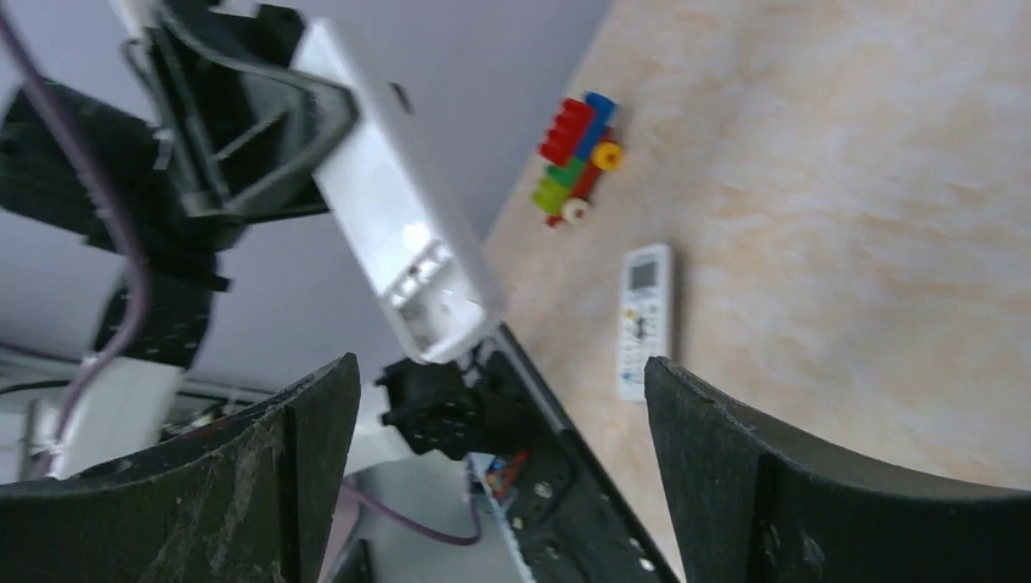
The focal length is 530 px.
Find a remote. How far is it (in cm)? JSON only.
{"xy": [646, 294], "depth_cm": 43.7}
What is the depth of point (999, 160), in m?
0.285
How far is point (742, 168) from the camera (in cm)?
41.9
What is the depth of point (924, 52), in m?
0.330
